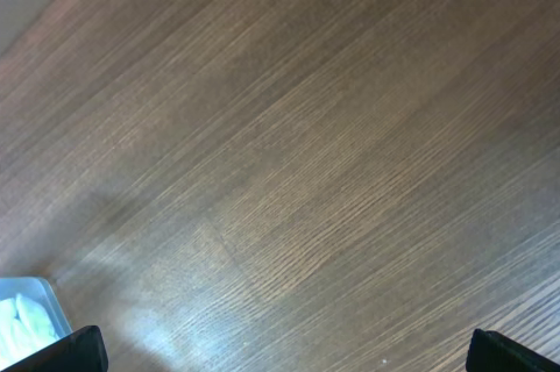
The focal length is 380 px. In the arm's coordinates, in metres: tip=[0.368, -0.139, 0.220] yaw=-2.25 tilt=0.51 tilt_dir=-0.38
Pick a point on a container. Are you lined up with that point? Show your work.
Container: pixel (25, 287)
Spot straight below the gripper: (342, 265)
Error right in the picture ≈ -0.299 m
Error up in the picture ≈ -0.026 m
Picture right, in the arm's axes = (cos(yaw), sin(yaw)) = (cos(-2.25), sin(-2.25)) = (-0.628, -0.778)
Picture up, in the arm's axes = (-sin(yaw), cos(yaw)) = (0.778, -0.628)
Move = error right · picture right + error up · picture up = -0.299 · (-0.628, -0.778) + (-0.026) · (0.778, -0.628) = (0.168, 0.249) m
New position = tip + move = (0.368, -0.139) + (0.168, 0.249) = (0.536, 0.110) m
Length of the move = √(0.168² + 0.249²) = 0.300 m
Lined up (within 0.02 m)? 0.300 ≥ 0.02, so no
